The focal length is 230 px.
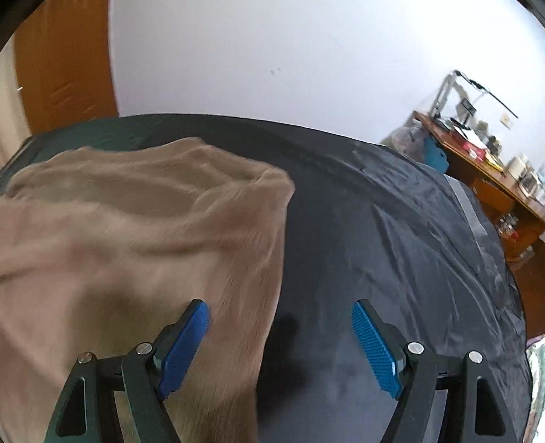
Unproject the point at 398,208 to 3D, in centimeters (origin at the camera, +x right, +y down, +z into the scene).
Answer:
(15.2, -1.9, 24.4)

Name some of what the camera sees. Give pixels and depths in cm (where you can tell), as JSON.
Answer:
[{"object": "wooden door", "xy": [62, 62]}, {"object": "dark bedspread", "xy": [387, 239], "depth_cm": 20.8}, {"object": "cluttered wooden desk", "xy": [497, 180]}, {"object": "white wall", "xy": [295, 47], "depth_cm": 95.8}]

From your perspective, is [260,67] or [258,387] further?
[260,67]

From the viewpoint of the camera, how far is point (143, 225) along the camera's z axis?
0.542 feet

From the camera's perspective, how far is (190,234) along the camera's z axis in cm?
16.5

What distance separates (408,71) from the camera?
0.904m

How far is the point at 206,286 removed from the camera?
14.2 centimetres

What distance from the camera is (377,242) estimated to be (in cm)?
20.3

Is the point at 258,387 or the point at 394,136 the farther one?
the point at 394,136

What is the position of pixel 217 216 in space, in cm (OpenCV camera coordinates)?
(-4.3, -0.4, 17.6)

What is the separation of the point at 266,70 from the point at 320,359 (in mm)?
1342

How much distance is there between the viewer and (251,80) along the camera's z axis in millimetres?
1127

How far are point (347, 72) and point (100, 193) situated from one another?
4.246ft

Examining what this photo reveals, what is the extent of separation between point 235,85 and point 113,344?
1374 mm

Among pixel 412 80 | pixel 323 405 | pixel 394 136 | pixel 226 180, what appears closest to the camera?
pixel 323 405

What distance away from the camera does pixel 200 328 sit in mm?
101

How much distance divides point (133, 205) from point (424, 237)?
30.8 centimetres

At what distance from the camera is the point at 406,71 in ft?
2.984
